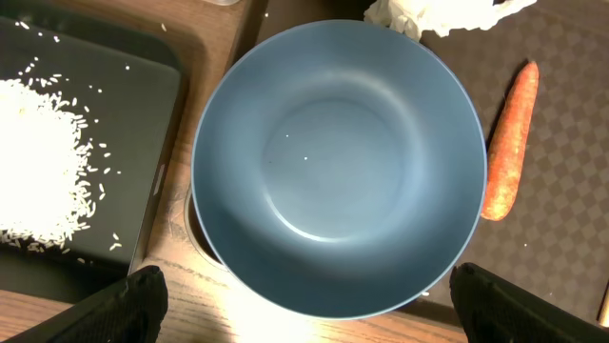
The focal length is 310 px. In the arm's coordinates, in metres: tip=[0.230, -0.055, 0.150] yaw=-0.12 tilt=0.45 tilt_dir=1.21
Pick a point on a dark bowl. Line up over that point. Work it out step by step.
Dark bowl: at (339, 153)
Where the gripper would land: (283, 209)
Error right in the picture ~ 0.045 m
Error up in the picture ~ 0.046 m
Picture right, in the arm's axes = (cos(yaw), sin(yaw)) = (cos(-0.12), sin(-0.12)) = (0.993, -0.120)
Picture up, in the arm's axes = (-sin(yaw), cos(yaw)) = (0.120, 0.993)
Move = error right * picture right + error up * picture up = 0.045 * (0.993, -0.120) + 0.046 * (0.120, 0.993) = (0.050, 0.040) m
New position = tip + move = (0.230, -0.055) + (0.050, 0.040) = (0.280, -0.015) m
Distance to move = sqrt(0.050**2 + 0.040**2) = 0.064 m
Lined up before the move (within 0.02 m)? 0.064 >= 0.02, so no
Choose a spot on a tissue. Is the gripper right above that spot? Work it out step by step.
Tissue: at (411, 17)
Where the gripper would land: (283, 209)
Error right in the picture ~ 0.096 m
Error up in the picture ~ 0.150 m
Picture right, in the arm's axes = (cos(yaw), sin(yaw)) = (cos(-0.12), sin(-0.12)) = (0.993, -0.120)
Picture up, in the arm's axes = (-sin(yaw), cos(yaw)) = (0.120, 0.993)
Move = error right * picture right + error up * picture up = 0.096 * (0.993, -0.120) + 0.150 * (0.120, 0.993) = (0.113, 0.137) m
New position = tip + move = (0.230, -0.055) + (0.113, 0.137) = (0.343, 0.082) m
Distance to move = sqrt(0.113**2 + 0.137**2) = 0.178 m
Lined up (within 0.02 m)? 0.178 >= 0.02, so no
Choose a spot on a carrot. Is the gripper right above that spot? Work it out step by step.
Carrot: at (508, 144)
Where the gripper would land: (283, 209)
Error right in the picture ~ 0.178 m
Error up in the picture ~ 0.055 m
Picture right, in the arm's axes = (cos(yaw), sin(yaw)) = (cos(-0.12), sin(-0.12)) = (0.993, -0.120)
Picture up, in the arm's axes = (-sin(yaw), cos(yaw)) = (0.120, 0.993)
Move = error right * picture right + error up * picture up = 0.178 * (0.993, -0.120) + 0.055 * (0.120, 0.993) = (0.183, 0.033) m
New position = tip + move = (0.230, -0.055) + (0.183, 0.033) = (0.413, -0.022) m
Distance to move = sqrt(0.183**2 + 0.033**2) = 0.186 m
Lined up (within 0.02 m)? 0.186 >= 0.02, so no
